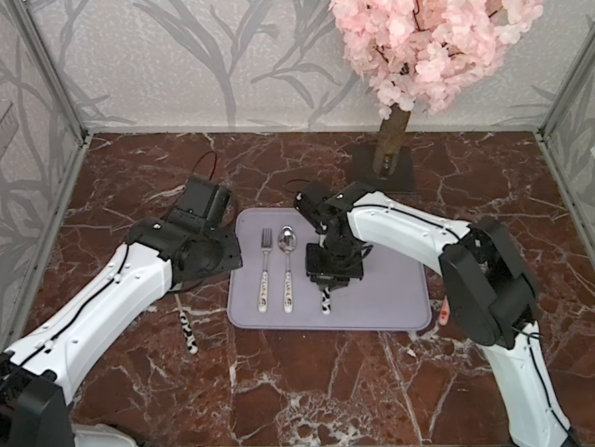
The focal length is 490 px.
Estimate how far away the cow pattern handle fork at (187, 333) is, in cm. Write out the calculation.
Endpoints: (179, 310), (195, 356)
Physical span ≈ 9.1 cm
Apparent span = √((195 − 179)² + (356 − 310)²) = 49 px
Distance from the camera = focal length × physical span / apparent span = 490 × 9.1 / 49 = 91.0 cm
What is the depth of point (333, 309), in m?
0.925
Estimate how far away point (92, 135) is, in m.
1.235
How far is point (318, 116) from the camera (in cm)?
124.9
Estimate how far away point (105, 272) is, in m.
0.532
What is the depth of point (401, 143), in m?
1.053
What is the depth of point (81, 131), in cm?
124.7
